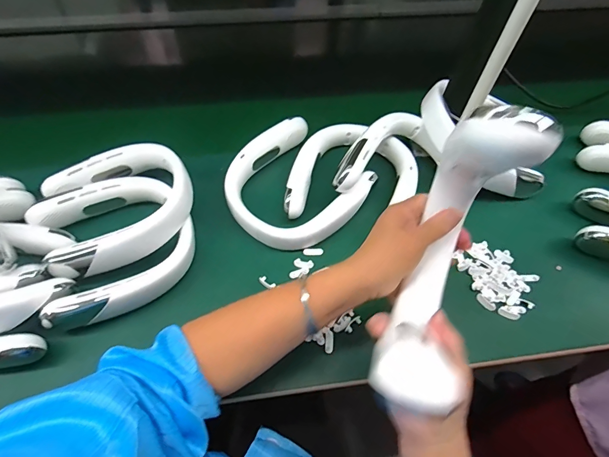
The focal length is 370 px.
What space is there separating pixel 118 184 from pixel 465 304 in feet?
1.719

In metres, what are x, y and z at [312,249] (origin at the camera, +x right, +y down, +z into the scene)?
(0.012, 0.030, 0.544)

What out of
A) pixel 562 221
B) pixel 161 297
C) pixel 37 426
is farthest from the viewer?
pixel 562 221

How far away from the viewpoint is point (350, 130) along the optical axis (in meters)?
0.629

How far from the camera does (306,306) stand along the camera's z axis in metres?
0.356

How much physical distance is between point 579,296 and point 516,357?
143mm

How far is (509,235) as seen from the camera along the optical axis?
0.572 meters

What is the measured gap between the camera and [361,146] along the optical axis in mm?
533

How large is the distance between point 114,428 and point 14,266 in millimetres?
314

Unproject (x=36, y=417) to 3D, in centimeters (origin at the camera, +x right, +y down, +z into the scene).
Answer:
(-18.9, 13.3, 26.0)

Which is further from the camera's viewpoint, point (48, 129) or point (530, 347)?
point (48, 129)

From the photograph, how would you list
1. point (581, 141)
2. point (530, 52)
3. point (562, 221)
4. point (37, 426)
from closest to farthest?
point (37, 426) < point (562, 221) < point (581, 141) < point (530, 52)

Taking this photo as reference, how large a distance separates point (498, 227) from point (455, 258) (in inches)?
3.78

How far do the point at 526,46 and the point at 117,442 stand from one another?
1651 millimetres

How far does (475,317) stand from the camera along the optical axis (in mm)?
500

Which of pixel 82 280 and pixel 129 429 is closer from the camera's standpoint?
pixel 129 429

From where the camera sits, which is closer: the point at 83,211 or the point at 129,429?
the point at 129,429

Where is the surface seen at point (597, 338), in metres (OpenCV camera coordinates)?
(0.392, 0.146, 0.491)

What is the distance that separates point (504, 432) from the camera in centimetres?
98.0

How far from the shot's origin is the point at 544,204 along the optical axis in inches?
23.72

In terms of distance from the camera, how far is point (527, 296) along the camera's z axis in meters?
0.518

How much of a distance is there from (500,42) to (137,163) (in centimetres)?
53.4

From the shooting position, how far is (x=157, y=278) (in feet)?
1.570
